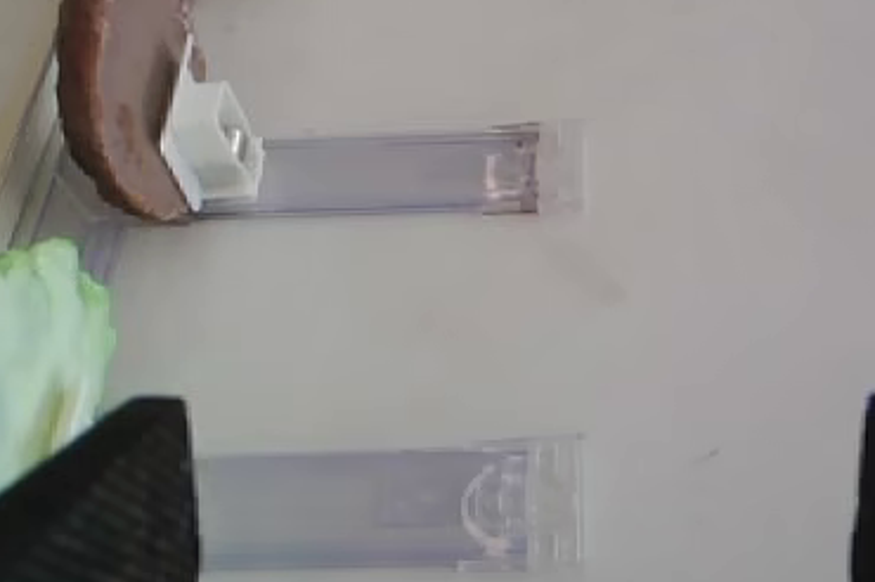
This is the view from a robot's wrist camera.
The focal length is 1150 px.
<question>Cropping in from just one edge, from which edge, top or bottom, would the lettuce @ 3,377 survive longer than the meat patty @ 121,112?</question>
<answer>Top</answer>
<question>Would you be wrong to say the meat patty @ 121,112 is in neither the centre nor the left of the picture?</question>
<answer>Yes</answer>
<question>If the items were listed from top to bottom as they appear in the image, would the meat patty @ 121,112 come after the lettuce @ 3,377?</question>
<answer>No</answer>
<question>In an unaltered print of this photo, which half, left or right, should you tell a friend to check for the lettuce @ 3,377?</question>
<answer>Left</answer>
